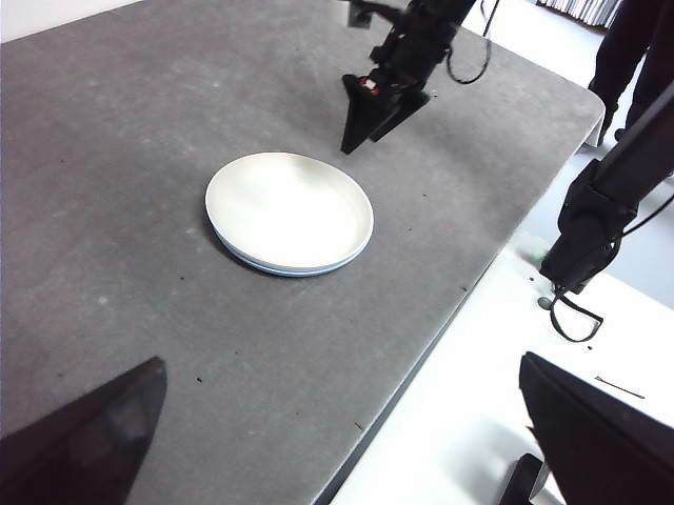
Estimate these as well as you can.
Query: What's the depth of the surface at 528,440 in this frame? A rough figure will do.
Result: The distance from the camera to the surface at 528,440 is 47 centimetres.
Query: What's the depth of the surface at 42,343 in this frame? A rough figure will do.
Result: The distance from the camera to the surface at 42,343 is 46 centimetres.
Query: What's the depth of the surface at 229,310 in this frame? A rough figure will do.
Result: The distance from the camera to the surface at 229,310 is 51 centimetres.
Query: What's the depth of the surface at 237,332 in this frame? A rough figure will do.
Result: The distance from the camera to the surface at 237,332 is 50 centimetres.
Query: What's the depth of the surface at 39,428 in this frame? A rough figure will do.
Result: The distance from the camera to the surface at 39,428 is 9 centimetres.
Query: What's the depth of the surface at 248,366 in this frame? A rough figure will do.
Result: The distance from the camera to the surface at 248,366 is 48 centimetres.
